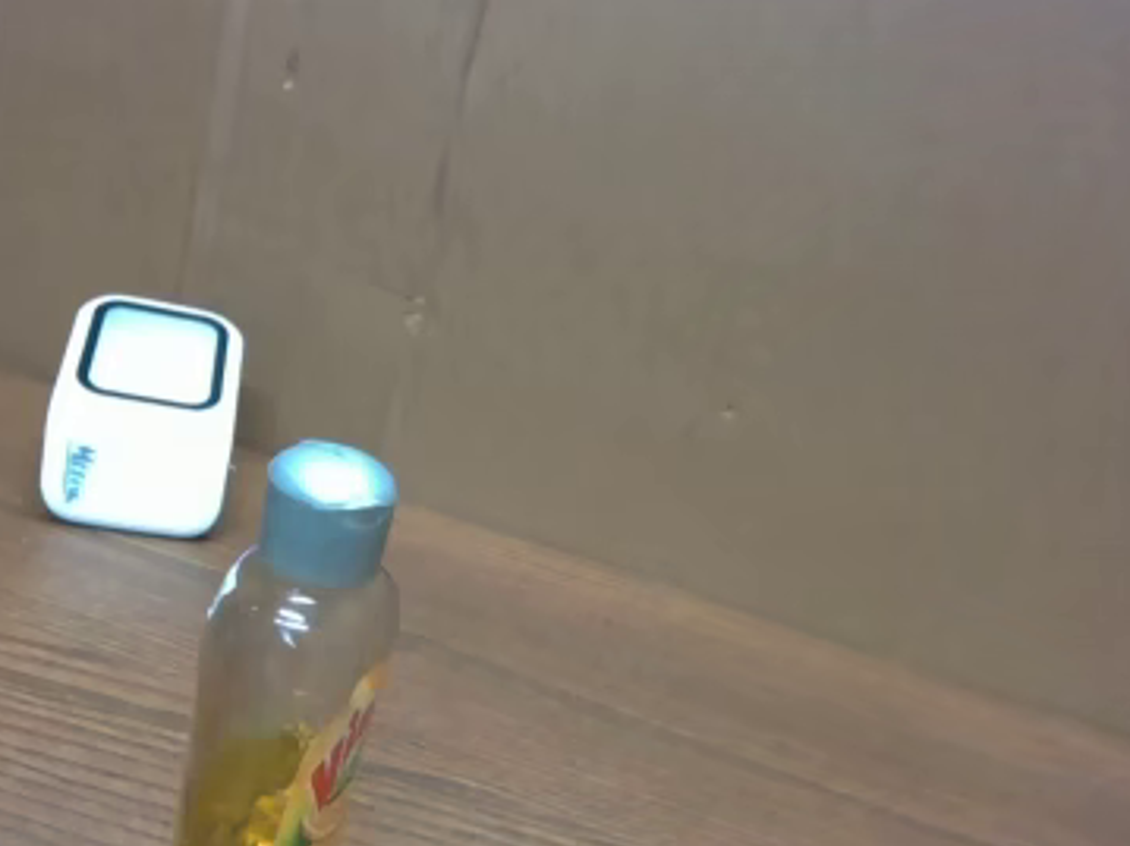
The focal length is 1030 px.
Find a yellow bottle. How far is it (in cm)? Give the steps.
Position in the image: (303, 611)
Edges: (197, 714), (356, 753)
Size in the image = √((356 − 197)² + (753 − 714)²) = 164 px
Actual size ≈ 4.1 cm
Distance from the camera = focal length × actual size ÷ size in the image = 1030 × 4.1 ÷ 164 = 25.8 cm
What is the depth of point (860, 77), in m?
0.51
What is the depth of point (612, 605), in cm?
59.1
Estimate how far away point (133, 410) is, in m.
0.51
